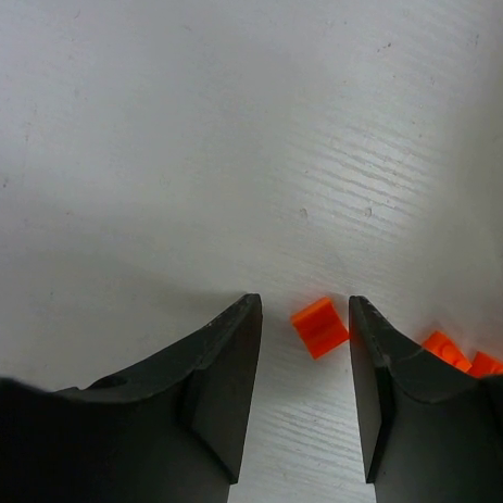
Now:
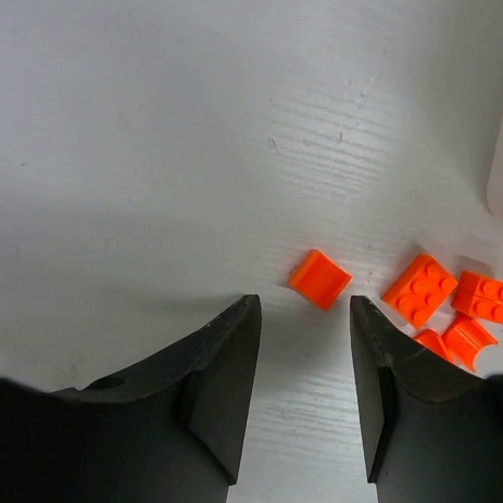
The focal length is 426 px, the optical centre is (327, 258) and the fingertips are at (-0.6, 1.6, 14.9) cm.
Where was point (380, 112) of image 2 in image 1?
[413, 169]
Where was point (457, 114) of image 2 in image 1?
[487, 191]
